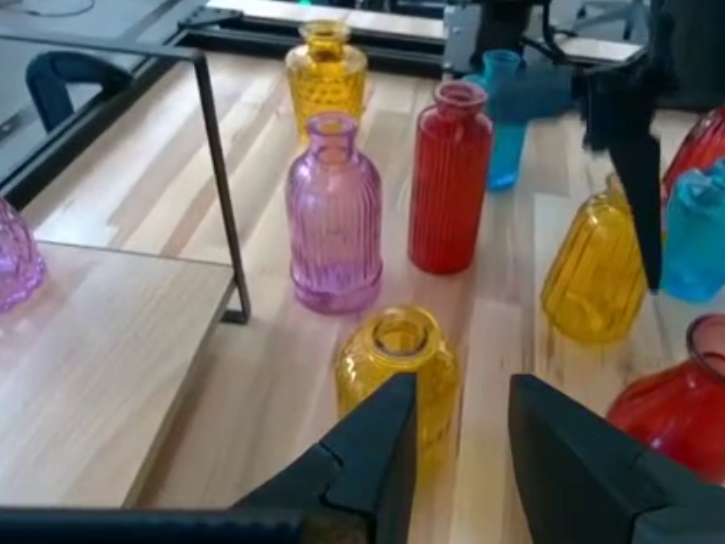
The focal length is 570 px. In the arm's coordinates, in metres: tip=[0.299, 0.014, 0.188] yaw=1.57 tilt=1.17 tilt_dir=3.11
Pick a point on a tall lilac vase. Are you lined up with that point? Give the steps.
Tall lilac vase: pixel (335, 175)
Where the gripper would land if it went straight down: below the image
Gap right in the image: about -0.055 m
Gap up in the image: about 0.229 m
Image right, in the arm's axes = (cos(yaw), sin(yaw)) = (cos(1.57), sin(1.57)) = (0.001, 1.000)
Image up, in the arm's axes = (-sin(yaw), cos(yaw)) = (-1.000, 0.001)
Move = gap right * image right + gap up * image up = -0.055 * (0.001, 1.000) + 0.229 * (-1.000, 0.001) = (-0.229, -0.055) m
Target = tip + move = (0.299, 0.014) + (-0.229, -0.055) = (0.070, -0.041) m
Length of the move = sqrt((-0.229)^2 + (-0.055)^2) = 0.236 m
Lined up (within 0.02 m)? 0.236 >= 0.02, so no
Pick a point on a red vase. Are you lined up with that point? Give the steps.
Red vase: pixel (673, 410)
Where the gripper would land if it went straight down: below the image
Gap right in the image: about 0.123 m
Gap up in the image: about 0.100 m
Image right, in the arm's axes = (cos(yaw), sin(yaw)) = (cos(1.57), sin(1.57)) = (0.001, 1.000)
Image up, in the arm's axes = (-sin(yaw), cos(yaw)) = (-1.000, 0.001)
Move = gap right * image right + gap up * image up = 0.123 * (0.001, 1.000) + 0.100 * (-1.000, 0.001) = (-0.100, 0.123) m
Target = tip + move = (0.299, 0.014) + (-0.100, 0.123) = (0.199, 0.137) m
Length of the move = sqrt((-0.100)^2 + 0.123^2) = 0.159 m
Lined up (within 0.02 m)? 0.159 >= 0.02, so no
